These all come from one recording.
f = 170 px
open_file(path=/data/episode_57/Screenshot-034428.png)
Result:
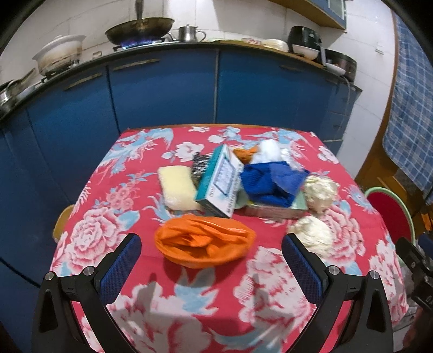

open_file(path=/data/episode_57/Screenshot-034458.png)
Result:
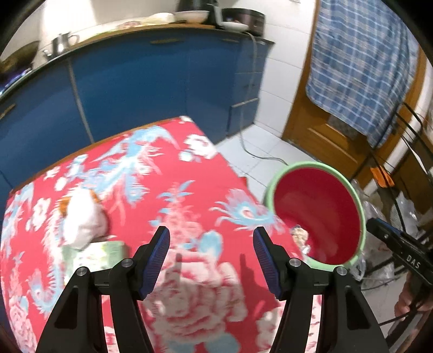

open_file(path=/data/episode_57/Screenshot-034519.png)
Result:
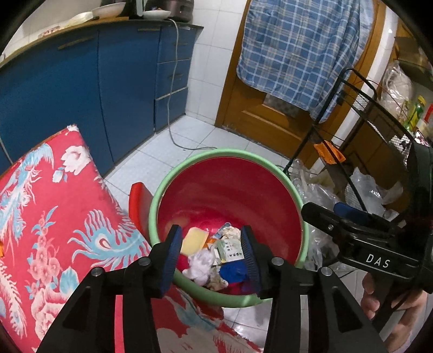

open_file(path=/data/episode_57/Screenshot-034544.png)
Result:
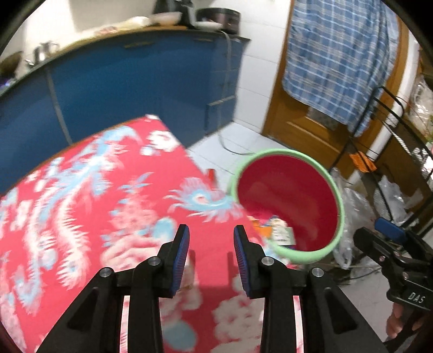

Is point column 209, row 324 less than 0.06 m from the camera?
nope
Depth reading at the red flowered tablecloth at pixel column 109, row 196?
approx. 0.211 m
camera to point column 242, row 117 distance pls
approx. 1.369 m
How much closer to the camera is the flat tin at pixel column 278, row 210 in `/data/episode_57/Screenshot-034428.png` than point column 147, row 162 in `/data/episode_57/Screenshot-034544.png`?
0.056 m
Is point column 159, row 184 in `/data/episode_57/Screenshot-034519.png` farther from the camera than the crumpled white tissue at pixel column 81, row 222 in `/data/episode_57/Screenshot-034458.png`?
yep
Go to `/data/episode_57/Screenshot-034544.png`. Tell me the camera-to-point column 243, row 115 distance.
approx. 1.352 m
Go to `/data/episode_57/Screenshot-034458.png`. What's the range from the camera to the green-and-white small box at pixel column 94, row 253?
approx. 0.141 m
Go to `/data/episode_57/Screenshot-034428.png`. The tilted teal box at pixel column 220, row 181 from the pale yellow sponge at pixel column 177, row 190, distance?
approx. 0.061 m
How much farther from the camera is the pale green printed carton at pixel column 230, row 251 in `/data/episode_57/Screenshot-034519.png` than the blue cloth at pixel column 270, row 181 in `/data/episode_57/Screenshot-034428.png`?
0.168 m
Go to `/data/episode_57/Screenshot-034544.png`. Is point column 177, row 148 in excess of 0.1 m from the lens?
yep
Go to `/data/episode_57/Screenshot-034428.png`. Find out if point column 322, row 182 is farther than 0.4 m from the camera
nope
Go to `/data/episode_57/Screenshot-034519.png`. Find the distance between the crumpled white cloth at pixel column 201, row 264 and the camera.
approx. 0.318 m
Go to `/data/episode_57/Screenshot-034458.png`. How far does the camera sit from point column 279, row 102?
approx. 1.138 m
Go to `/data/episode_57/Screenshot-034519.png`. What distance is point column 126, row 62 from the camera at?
approx. 0.524 m
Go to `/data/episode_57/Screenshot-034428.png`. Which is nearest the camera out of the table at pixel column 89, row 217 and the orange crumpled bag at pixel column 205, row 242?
the orange crumpled bag
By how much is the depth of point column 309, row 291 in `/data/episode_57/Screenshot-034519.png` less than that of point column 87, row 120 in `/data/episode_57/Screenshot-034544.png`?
0.390 m
